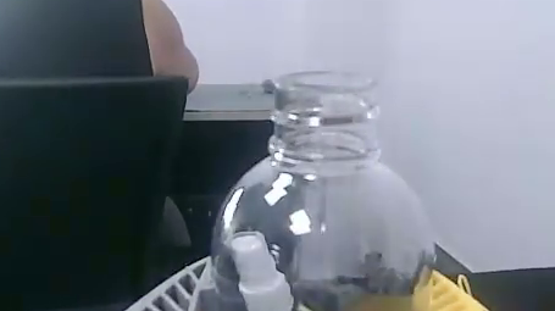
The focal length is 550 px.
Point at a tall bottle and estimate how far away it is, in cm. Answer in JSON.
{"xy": [332, 226], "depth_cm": 10.2}
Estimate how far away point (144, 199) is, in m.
0.67
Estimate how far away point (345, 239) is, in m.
0.10
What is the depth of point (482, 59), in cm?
120.7
